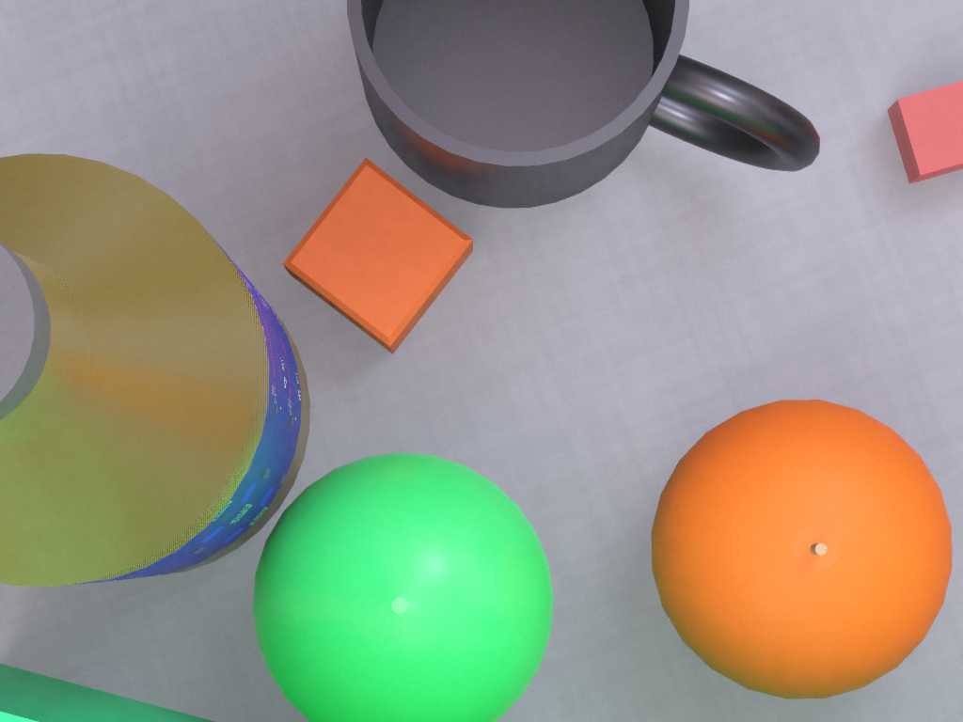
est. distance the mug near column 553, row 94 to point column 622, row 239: 37 mm
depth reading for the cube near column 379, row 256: 712 mm
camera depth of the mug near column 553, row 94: 741 mm
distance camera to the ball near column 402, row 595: 671 mm
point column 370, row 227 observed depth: 712 mm
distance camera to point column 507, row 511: 692 mm
